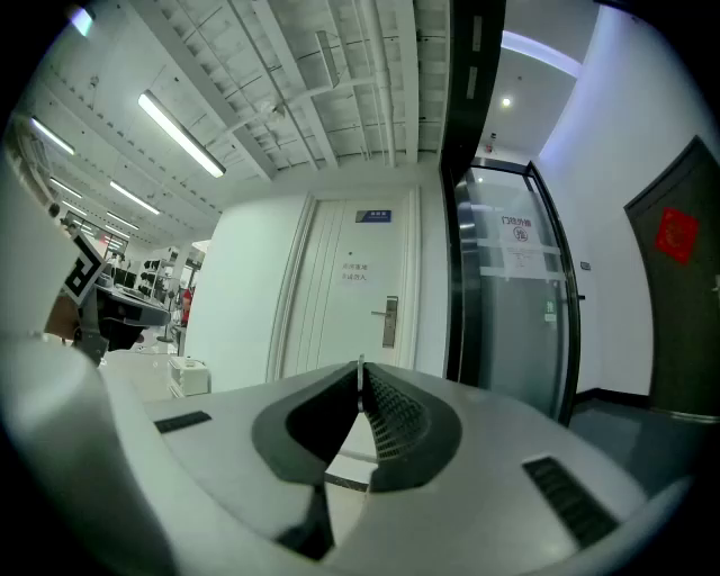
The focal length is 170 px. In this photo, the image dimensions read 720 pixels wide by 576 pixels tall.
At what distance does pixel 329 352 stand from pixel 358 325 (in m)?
0.273

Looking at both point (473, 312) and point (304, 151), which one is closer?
point (473, 312)

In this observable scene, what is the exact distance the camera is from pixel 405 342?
1001mm

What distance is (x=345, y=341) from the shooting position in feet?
3.611

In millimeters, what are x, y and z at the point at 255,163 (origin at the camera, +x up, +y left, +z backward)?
(1394, 1236, -1539)

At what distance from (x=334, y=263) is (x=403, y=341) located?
0.751 meters

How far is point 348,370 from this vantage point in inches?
3.68

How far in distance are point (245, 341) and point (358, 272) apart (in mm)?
1059

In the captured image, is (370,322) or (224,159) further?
(224,159)

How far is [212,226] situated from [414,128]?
132.87 inches

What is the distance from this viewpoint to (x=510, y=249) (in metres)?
0.904

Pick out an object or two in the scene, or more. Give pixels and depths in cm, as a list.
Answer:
- thin metal key (360, 363): 10.2 cm

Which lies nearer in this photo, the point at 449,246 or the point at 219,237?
the point at 449,246

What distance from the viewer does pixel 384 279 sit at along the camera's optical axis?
1.199 meters

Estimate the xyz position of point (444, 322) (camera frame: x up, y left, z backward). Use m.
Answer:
(-0.249, -0.530, -1.015)

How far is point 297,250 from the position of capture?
136.0 cm

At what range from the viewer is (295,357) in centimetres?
111.0

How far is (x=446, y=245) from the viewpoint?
1.179m
